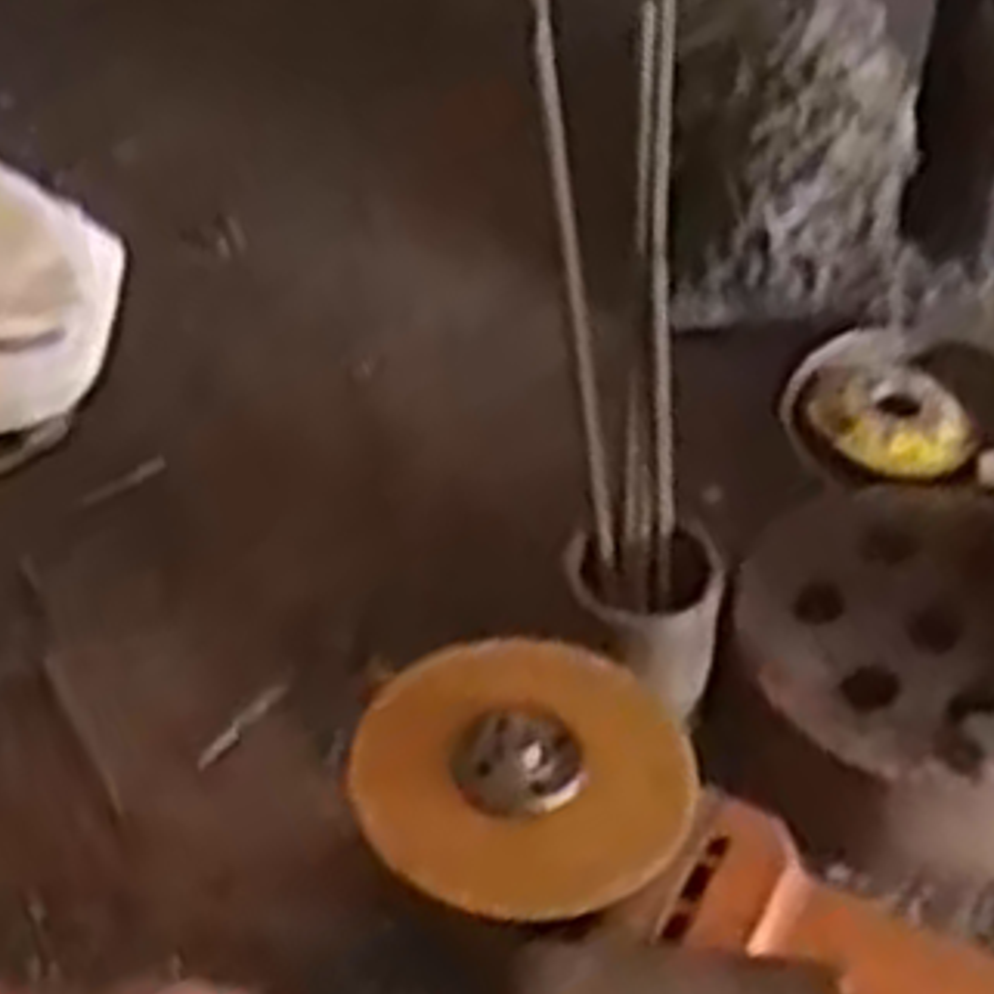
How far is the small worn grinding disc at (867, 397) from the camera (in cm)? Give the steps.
Edge pixels: (779, 414), (970, 414)
Real size ≈ 6.2 cm
Size in pixels = 970 - 779 = 191 px
Focal length ≈ 2160 px
Distance = focal length × real size / size in pixels = 2160 × 6.2 / 191 = 70.1 cm
